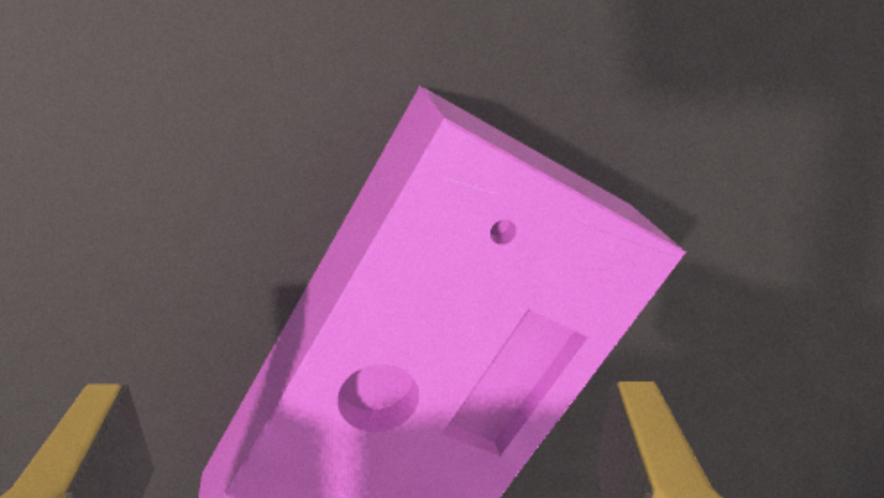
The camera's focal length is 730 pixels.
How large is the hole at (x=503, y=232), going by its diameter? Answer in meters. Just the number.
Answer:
0.005
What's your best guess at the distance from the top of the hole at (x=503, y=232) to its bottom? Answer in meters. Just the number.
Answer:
0.005
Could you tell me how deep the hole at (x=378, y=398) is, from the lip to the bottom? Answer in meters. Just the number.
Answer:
0.007
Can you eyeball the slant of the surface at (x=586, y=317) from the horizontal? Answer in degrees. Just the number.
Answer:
0
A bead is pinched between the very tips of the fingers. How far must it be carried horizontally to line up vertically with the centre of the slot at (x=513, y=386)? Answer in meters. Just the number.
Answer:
0.034
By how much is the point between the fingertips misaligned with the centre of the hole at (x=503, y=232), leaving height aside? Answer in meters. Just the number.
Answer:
0.034
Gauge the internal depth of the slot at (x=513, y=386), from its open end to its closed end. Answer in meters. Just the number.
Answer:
0.005
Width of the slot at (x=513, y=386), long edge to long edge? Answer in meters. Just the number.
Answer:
0.015
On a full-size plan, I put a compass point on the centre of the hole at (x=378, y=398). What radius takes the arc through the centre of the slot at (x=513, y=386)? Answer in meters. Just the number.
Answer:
0.027
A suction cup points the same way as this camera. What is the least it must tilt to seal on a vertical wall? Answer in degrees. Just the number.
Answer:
63
